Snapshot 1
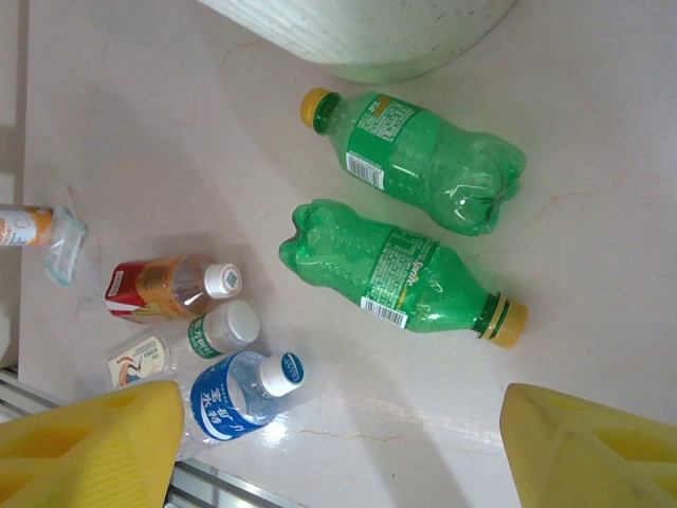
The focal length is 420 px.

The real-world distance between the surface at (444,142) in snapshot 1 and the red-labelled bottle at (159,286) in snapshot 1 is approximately 26.3 centimetres.
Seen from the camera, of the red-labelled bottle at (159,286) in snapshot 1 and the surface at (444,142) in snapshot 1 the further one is the red-labelled bottle at (159,286) in snapshot 1.
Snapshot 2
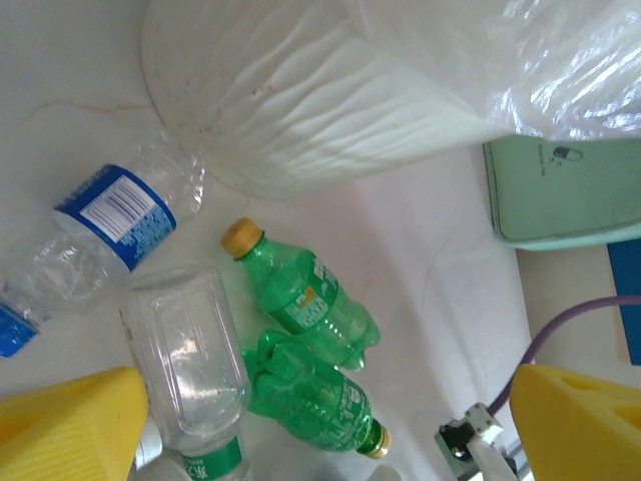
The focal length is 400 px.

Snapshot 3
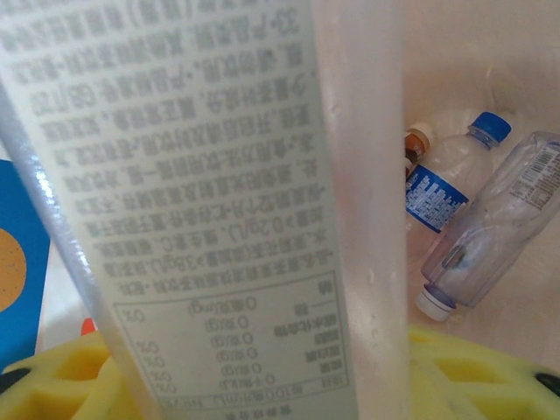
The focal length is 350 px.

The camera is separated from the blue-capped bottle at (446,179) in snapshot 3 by 30.0 centimetres.
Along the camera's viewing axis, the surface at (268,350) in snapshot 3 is 5.4 centimetres out.
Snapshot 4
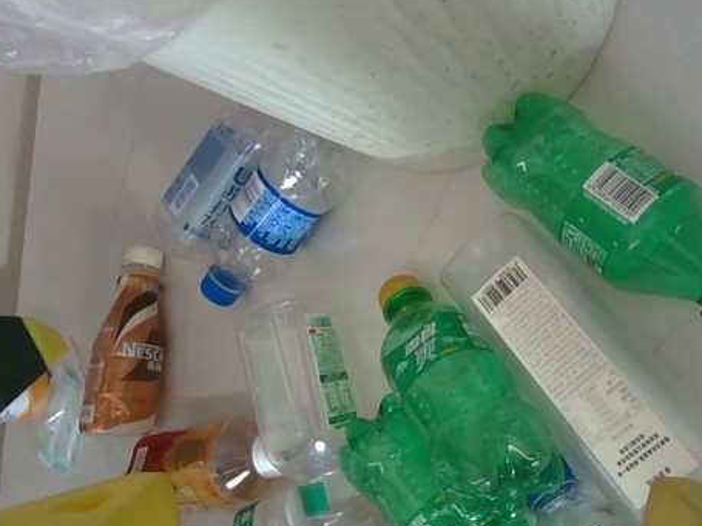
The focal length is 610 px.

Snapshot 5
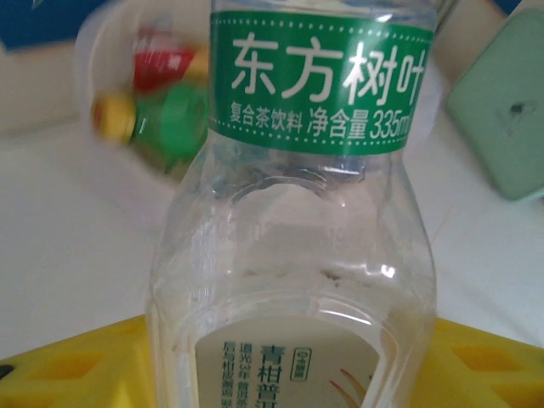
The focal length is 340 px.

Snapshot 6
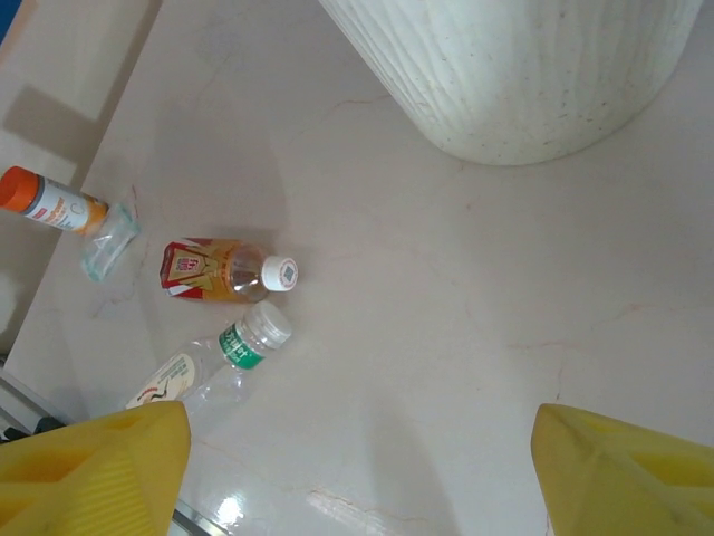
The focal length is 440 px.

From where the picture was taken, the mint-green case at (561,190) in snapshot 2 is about 58.7 centimetres away.
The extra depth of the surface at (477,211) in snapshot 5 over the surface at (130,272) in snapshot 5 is 11.4 centimetres.
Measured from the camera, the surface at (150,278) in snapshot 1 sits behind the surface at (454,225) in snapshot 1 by 12.2 centimetres.
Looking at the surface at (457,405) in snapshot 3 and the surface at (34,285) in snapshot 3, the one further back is the surface at (34,285) in snapshot 3.
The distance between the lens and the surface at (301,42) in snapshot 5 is 8.6 centimetres.
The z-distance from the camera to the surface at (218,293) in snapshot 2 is 24.2 centimetres.
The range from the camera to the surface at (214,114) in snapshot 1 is 40.9 centimetres.
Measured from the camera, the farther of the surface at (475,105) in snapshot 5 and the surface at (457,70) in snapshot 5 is the surface at (457,70) in snapshot 5.
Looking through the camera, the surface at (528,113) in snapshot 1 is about 26.7 centimetres away.
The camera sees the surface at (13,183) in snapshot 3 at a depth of 57.5 centimetres.
